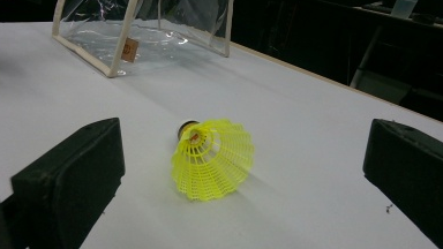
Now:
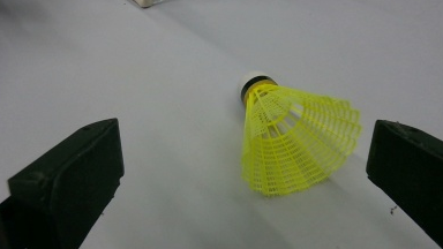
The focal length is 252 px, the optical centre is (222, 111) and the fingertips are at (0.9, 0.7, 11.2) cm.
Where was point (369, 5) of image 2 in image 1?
[277, 93]
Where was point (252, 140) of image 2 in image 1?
[183, 162]
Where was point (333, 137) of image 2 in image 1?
[240, 159]
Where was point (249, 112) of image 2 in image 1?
[181, 138]
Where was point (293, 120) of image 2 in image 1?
[214, 152]
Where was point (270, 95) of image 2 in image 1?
[199, 133]
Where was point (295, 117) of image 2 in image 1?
[216, 149]
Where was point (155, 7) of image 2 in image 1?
[118, 78]
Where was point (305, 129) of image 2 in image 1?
[222, 158]
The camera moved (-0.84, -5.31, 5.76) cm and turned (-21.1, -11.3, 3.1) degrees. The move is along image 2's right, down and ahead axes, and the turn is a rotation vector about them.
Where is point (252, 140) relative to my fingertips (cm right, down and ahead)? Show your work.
Match in image 1: (183, 162)
Lens distortion: small
With the camera's turn undone = (183, 162) rotated by (21.1, 11.3, -3.1) degrees = (234, 68)
Shift in y = 68 − 140 = -72 px
Pixels from centre = 68 − 111 = -43 px
Depth = (focal length × move down − pixels from centre × move ahead) / shift = (252 × (-5.31) − (-43) × 5.76) / (-72) = (-1338.12 − (-247.68)) / (-72) = -1090.44 / (-72) = 15.1 cm
Right of the camera = (x − centre x) × depth / focal length = (252 − 222) × 15.1 / 252 = 1.8 cm
Down from the camera = (y − centre y) × depth / focal length = (140 − 111) × 15.1 / 252 = 1.7 cm
From the fingertips = (right, down, depth) − fingertips = (1.8, 1.7, 15.1) − (0.9, 0.7, 11.2) = (0.9, 1.0, 3.9) cm
Would closing now pinch that exact spot? no
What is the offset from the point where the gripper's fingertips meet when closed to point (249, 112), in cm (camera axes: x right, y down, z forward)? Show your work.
Match in image 1: (181, 138)
Lens distortion: small
With the camera's turn undone = (181, 138) rotated by (21.1, 11.3, -3.1) degrees = (230, 44)
Shift in y = 44 − 112 = -68 px
Pixels from centre = 44 − 111 = -67 px
Depth = (focal length × move down − pixels from centre × move ahead) / shift = (252 × (-5.31) − (-67) × 5.76) / (-68) = (-1338.12 − (-385.92)) / (-68) = -952.2 / (-68) = 14.0 cm
Right of the camera = (x − centre x) × depth / focal length = (249 − 222) × 14.0 / 252 = 1.5 cm
Down from the camera = (y − centre y) × depth / focal length = (112 − 111) × 14.0 / 252 = 0.1 cm
From the fingertips = (right, down, depth) − fingertips = (1.5, 0.1, 14.0) − (0.9, 0.7, 11.2) = (0.6, -0.6, 2.8) cm
Would closing now pinch that exact spot? no
